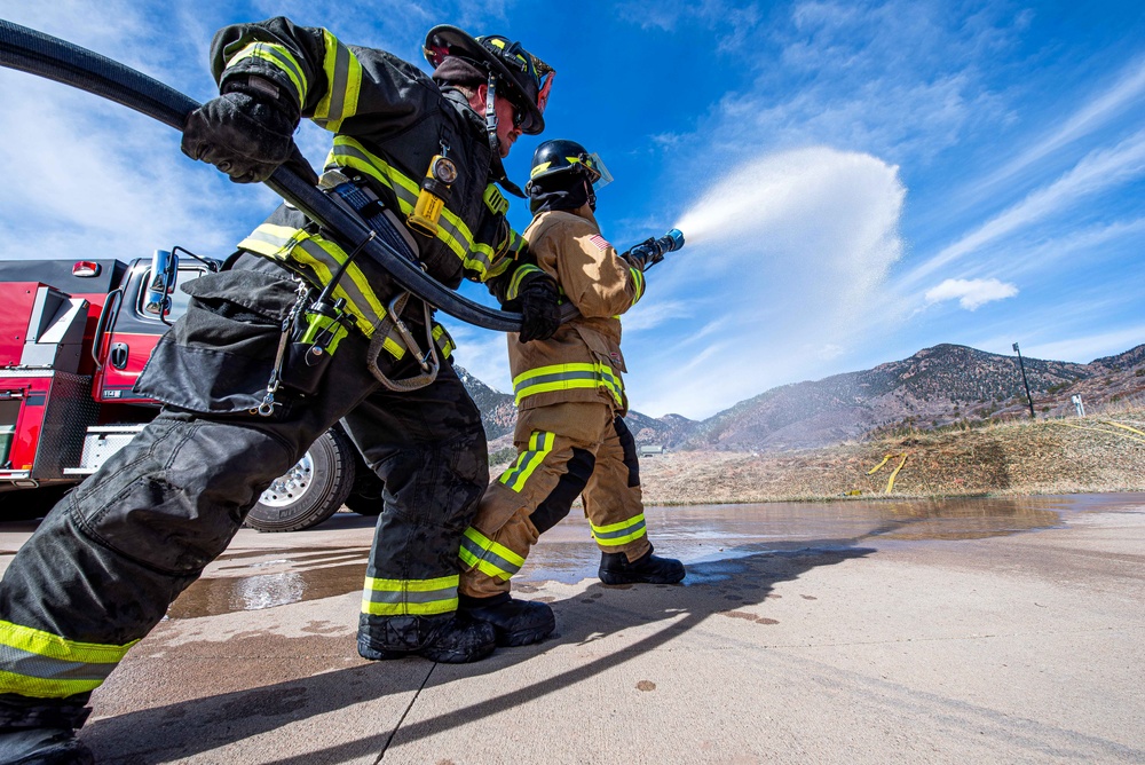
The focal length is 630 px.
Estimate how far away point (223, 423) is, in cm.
114.8
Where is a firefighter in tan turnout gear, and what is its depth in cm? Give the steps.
Location: (567, 412)
Opposite edges: (539, 639), (591, 155)
Size in pixels = sqrt((591 - 539)^2 + (639 - 155)^2) = 487 px
Actual size: about 150.2 cm
Depth = focal length * actual size / size in pixels = 630 * 150.2 / 487 = 194.3 cm
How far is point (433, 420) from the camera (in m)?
1.537
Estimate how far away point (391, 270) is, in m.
1.355
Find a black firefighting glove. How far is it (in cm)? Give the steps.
Location: (246, 132)
Opposite edges: (186, 125), (292, 135)
Size in pixels = sqrt((292 - 186)^2 + (135 - 125)^2) = 106 px
Actual size: about 19.2 cm
Depth = focal length * actual size / size in pixels = 630 * 19.2 / 106 = 114.1 cm
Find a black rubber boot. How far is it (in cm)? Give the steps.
Location: (432, 639)
Opposite edges: (358, 641), (496, 637)
Size in pixels = sqrt((496 - 358)^2 + (641 - 637)^2) = 138 px
Actual size: about 31.4 cm
Depth = focal length * actual size / size in pixels = 630 * 31.4 / 138 = 143.3 cm
